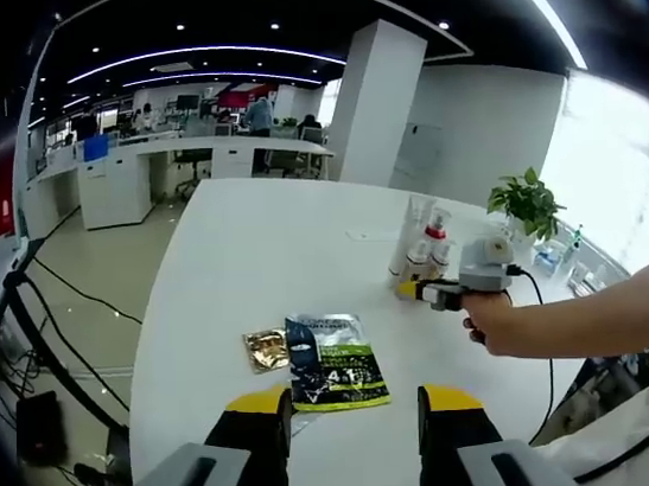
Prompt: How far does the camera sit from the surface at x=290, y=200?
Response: I'd estimate 827mm.

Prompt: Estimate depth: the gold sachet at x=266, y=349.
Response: The depth is 296mm.

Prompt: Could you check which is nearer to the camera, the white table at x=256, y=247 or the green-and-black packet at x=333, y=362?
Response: The green-and-black packet, by the look of it.

